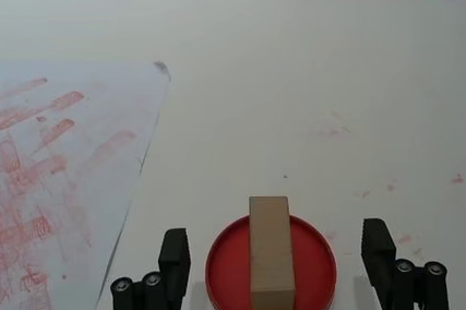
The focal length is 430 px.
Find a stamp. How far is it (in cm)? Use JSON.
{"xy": [271, 254], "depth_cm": 19.4}
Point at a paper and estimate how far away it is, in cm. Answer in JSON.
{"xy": [13, 192], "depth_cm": 25.1}
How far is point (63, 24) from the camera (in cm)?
36.4
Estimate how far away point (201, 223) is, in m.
0.242
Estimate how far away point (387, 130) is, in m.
0.294
